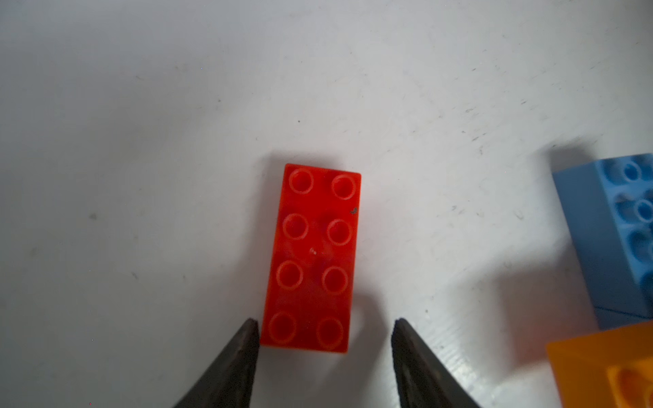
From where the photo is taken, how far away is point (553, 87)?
0.13m

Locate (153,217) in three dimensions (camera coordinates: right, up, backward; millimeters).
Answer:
(-78, -8, -104)

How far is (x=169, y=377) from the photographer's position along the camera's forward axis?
93 mm

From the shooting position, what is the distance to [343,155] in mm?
114

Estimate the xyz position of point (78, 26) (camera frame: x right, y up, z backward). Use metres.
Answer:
(-0.127, 0.083, -0.118)

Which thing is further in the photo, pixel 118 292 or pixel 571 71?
pixel 571 71

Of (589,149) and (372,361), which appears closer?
(372,361)

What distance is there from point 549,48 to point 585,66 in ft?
0.08

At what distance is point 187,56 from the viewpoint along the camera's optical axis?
11.9 cm

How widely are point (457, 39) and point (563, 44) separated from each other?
0.07 meters

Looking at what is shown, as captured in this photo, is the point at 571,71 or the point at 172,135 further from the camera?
the point at 571,71

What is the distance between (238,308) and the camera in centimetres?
10.0

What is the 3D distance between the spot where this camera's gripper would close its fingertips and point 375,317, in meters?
0.02

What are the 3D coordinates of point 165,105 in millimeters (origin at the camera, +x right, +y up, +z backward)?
(-79, 43, -113)

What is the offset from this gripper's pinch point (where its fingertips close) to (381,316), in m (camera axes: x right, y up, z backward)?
(0.025, 0.001, -0.008)

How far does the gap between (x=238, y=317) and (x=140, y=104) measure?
0.11 m

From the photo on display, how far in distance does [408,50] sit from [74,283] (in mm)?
191

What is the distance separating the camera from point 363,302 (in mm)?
104

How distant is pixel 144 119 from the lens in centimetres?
11.1

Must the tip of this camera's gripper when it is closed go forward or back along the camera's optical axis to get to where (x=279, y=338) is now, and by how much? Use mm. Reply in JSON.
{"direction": "back", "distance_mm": 17}

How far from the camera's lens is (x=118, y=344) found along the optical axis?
0.09 metres

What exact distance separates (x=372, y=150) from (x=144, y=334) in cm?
12.6

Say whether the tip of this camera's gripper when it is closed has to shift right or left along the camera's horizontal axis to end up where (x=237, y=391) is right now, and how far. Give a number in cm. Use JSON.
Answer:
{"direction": "left", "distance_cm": 2.9}

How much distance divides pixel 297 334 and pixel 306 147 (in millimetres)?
76

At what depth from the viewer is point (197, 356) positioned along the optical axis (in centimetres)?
9.5
